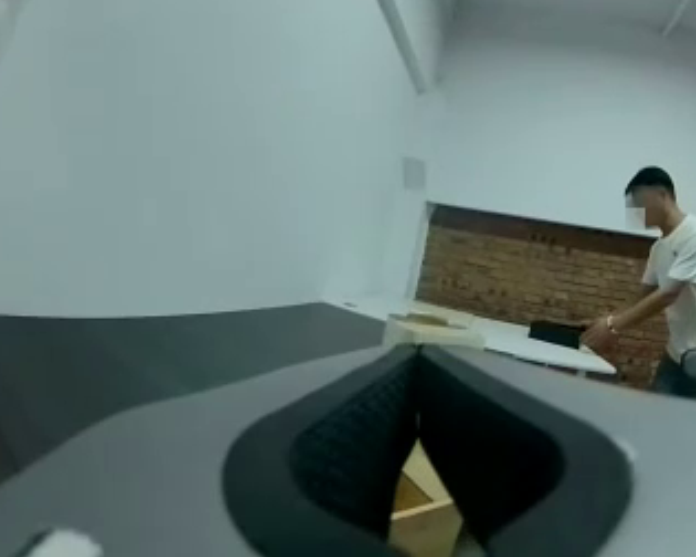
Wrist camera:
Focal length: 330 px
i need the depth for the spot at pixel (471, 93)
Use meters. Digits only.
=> 1.912
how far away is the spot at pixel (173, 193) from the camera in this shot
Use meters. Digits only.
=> 0.700
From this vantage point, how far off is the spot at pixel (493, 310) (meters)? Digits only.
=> 2.021
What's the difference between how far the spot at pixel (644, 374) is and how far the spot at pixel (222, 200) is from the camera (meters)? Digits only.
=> 0.809
